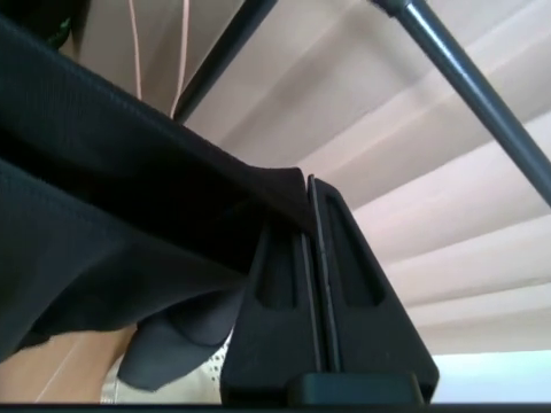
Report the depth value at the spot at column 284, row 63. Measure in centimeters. roughly 53.6 cm
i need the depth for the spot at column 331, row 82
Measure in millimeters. roughly 527 mm
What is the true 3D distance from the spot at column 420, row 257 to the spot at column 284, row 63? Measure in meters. roughly 0.489 m
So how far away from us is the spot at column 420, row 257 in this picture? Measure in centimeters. roughly 77.1 cm
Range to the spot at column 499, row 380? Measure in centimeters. roughly 80.7 cm
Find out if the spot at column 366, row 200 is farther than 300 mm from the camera yes
